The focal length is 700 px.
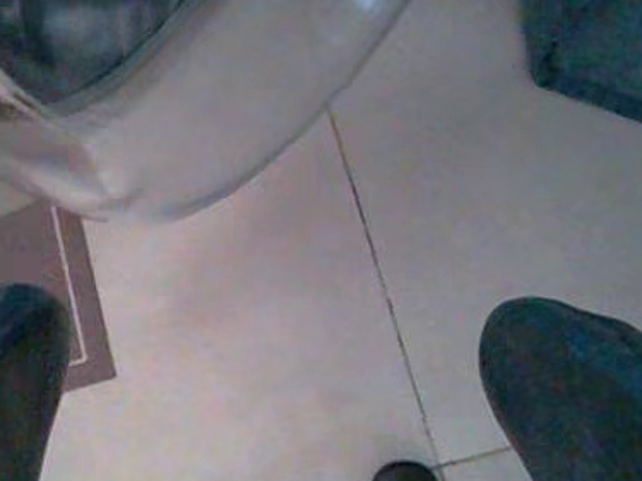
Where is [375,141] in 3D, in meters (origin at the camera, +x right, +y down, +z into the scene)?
(0.052, -0.098, 0.715)

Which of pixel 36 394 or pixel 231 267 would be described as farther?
pixel 231 267

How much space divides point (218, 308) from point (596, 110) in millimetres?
425

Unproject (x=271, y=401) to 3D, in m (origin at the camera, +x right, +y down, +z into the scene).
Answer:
(-0.047, 0.152, 0.653)

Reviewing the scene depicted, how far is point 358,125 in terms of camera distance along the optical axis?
2.353 feet

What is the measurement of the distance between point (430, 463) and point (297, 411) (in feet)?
0.43

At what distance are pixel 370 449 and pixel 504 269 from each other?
0.21 metres

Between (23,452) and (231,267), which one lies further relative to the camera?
(231,267)

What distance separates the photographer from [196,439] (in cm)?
64.3

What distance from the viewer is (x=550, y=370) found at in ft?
0.29

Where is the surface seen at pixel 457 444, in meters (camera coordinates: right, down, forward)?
(0.124, 0.187, 0.650)

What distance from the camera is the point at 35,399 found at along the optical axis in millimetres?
80

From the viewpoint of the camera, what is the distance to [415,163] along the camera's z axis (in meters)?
0.71

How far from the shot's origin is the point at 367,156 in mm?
710

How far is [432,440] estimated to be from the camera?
64.9cm

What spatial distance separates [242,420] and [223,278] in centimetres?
13.8

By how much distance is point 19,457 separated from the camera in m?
0.07

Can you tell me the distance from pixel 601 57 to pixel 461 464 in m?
0.43

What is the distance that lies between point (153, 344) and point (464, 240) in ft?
1.04

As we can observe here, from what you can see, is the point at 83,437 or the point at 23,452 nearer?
the point at 23,452

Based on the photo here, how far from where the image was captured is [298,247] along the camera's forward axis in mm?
688
